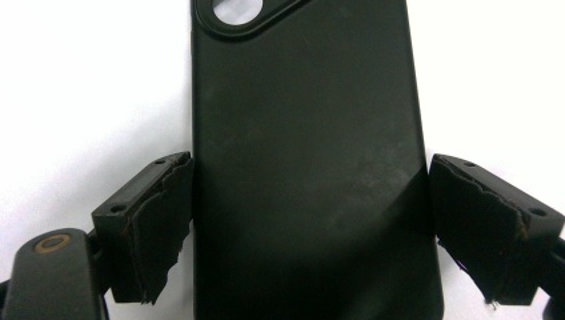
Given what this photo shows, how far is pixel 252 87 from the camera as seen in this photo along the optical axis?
9.7 cm

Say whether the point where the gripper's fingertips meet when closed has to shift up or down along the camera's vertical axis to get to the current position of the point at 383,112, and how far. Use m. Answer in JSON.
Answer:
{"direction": "up", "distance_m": 0.023}

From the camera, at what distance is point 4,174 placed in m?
0.12

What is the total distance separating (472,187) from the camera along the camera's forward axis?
70 mm

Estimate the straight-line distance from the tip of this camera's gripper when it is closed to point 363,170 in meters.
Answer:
0.03

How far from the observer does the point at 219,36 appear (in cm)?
10.3

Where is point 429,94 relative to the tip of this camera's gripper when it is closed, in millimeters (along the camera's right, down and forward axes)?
(55, -37, 14)

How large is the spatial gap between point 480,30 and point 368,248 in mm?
114

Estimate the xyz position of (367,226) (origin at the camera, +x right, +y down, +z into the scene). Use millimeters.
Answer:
(25, 20, 87)

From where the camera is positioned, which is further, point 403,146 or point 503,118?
point 503,118

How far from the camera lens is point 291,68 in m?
0.10

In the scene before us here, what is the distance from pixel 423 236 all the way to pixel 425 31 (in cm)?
9.5

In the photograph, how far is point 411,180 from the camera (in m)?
0.09

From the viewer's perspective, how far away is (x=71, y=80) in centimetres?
12.8

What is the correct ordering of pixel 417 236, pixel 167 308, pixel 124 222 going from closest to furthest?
pixel 124 222, pixel 417 236, pixel 167 308

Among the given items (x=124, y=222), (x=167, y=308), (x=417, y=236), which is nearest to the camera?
(x=124, y=222)

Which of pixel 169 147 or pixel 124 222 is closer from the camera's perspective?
pixel 124 222

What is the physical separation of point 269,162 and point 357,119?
0.03 m

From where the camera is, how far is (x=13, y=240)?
0.12 metres

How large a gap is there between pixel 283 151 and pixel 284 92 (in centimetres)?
2.0

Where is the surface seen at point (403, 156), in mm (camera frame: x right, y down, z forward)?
(38, -1, 91)

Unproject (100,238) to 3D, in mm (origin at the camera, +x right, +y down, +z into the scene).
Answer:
(-41, 17, 65)

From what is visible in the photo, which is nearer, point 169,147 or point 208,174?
point 208,174

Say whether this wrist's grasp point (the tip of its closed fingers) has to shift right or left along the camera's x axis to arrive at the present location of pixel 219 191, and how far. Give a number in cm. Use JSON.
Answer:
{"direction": "left", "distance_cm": 3.0}

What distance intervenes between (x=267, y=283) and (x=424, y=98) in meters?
0.10

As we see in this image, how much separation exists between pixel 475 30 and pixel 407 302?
121 mm

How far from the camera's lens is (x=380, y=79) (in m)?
0.10
